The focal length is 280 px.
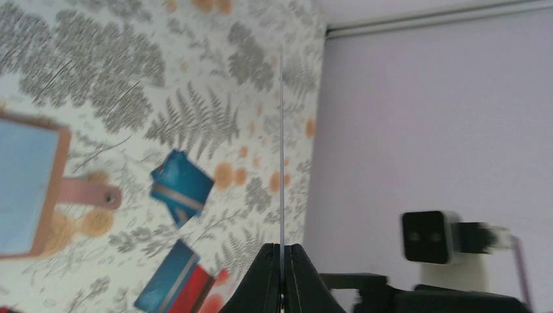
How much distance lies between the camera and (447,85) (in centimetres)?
59.7

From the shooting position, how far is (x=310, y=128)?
0.64 m

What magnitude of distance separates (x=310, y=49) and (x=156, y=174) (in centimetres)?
43.9

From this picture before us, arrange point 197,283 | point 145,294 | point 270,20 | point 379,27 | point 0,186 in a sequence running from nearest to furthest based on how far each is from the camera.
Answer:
1. point 0,186
2. point 145,294
3. point 197,283
4. point 270,20
5. point 379,27

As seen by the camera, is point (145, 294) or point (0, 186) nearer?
point (0, 186)

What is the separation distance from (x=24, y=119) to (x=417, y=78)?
2.203 ft

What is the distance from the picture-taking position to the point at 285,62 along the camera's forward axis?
53.1 cm

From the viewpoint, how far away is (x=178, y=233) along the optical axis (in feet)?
1.15

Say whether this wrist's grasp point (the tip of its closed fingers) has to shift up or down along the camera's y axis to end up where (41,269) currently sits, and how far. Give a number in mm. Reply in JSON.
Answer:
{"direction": "down", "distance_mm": 61}

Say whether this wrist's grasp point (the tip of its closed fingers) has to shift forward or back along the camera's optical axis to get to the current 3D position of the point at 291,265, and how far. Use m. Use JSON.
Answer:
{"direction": "back", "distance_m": 0.021}

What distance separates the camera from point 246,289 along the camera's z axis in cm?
6.2

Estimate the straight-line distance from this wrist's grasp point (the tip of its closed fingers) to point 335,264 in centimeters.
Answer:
66.6

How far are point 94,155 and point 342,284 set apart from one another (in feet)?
0.80

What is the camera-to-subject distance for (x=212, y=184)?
0.40 meters

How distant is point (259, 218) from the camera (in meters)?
0.50

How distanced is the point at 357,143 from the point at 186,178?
459mm

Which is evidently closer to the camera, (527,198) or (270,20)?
(270,20)

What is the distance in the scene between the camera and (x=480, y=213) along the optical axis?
0.56 meters

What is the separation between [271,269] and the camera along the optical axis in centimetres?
7.2

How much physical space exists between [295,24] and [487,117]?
0.43 m

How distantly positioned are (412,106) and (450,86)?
0.08 meters

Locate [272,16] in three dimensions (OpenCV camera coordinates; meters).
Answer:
(-0.008, -0.240, 0.485)

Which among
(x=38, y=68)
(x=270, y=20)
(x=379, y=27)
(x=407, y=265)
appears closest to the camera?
(x=38, y=68)

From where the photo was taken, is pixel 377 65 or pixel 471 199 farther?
pixel 377 65

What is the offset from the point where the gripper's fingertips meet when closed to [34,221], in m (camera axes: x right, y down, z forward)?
(-0.186, 0.015, 0.116)

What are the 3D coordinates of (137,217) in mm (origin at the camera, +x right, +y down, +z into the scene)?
(-151, 66, 302)

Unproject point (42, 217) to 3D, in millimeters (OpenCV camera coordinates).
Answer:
(-192, 50, 228)
